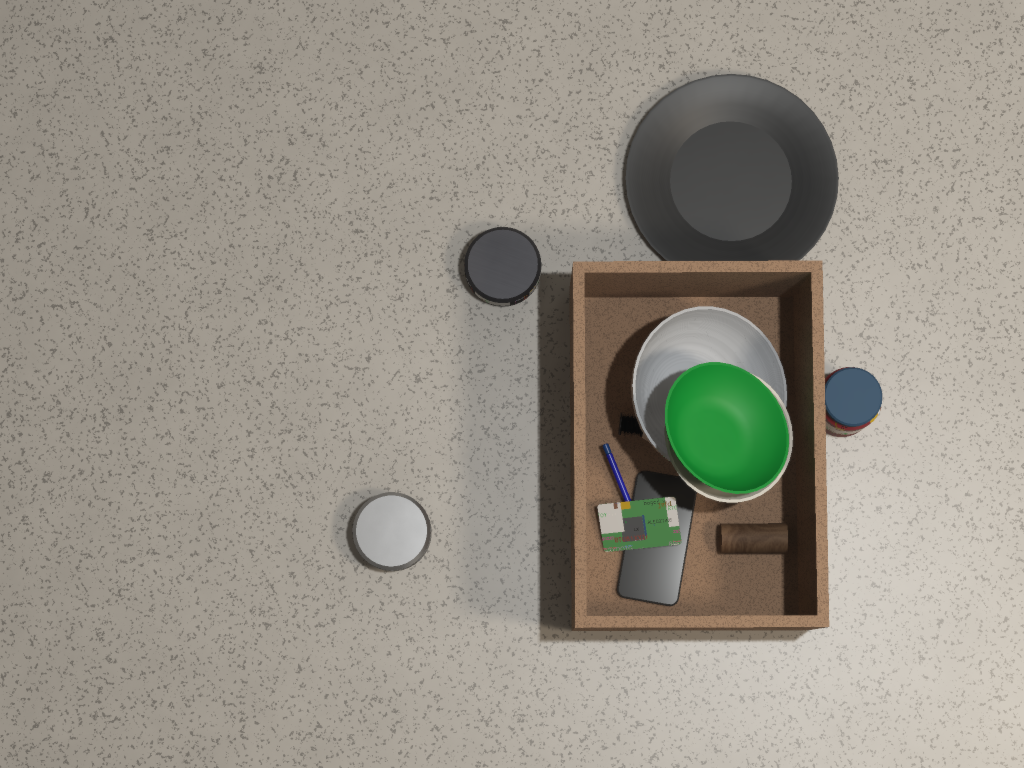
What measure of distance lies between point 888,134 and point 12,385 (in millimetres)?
1015

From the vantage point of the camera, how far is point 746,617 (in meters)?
2.476

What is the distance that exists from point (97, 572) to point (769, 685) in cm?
74.5

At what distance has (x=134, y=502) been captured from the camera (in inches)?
104.81

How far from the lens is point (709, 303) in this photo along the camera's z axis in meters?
2.684

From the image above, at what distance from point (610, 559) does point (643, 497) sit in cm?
7.7

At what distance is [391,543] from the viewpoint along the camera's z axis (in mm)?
2621

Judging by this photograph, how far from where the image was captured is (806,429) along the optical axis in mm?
2566

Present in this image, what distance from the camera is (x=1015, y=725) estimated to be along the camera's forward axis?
8.631ft

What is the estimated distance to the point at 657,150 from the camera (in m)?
2.697

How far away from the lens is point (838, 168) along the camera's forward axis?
2705mm

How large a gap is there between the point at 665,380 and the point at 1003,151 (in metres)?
0.472

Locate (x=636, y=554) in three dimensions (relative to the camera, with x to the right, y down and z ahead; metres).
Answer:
(0.136, 0.186, 2.643)

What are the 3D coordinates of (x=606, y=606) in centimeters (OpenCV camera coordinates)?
(10.3, 24.3, 264.4)
